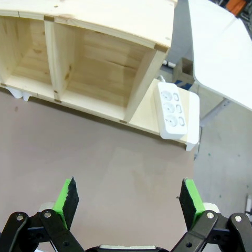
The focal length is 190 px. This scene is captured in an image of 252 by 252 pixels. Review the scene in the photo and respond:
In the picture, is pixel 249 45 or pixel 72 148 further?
pixel 249 45

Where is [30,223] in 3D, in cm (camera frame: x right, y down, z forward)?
(-5.3, 5.5, 8.7)

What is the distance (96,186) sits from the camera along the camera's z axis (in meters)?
0.49

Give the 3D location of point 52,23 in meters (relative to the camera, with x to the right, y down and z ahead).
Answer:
(-0.123, -0.175, 0.273)

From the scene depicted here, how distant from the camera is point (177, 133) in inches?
20.19

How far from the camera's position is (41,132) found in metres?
0.52

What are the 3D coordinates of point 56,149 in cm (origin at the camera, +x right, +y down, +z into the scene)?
(-19.5, 6.5, 50.6)

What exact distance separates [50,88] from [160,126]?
13.15 inches

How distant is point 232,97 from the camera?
0.80 m

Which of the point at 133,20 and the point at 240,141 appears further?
the point at 240,141

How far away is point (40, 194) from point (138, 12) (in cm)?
48.1

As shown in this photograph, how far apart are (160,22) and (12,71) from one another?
0.45 m

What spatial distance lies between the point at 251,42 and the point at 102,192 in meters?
1.54

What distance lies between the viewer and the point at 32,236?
85mm

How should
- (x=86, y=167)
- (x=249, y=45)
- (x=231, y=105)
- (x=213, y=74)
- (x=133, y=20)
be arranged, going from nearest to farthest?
(x=133, y=20)
(x=86, y=167)
(x=213, y=74)
(x=249, y=45)
(x=231, y=105)

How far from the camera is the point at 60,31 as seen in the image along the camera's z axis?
321mm

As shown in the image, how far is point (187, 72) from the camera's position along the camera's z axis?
6.137ft

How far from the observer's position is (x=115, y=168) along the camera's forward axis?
0.52m

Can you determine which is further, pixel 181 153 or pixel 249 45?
pixel 249 45

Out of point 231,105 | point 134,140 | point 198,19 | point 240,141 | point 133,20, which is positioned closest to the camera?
point 133,20

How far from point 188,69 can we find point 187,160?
5.041 feet

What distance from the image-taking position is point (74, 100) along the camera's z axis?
50.4cm

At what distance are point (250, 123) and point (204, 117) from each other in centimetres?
143.6
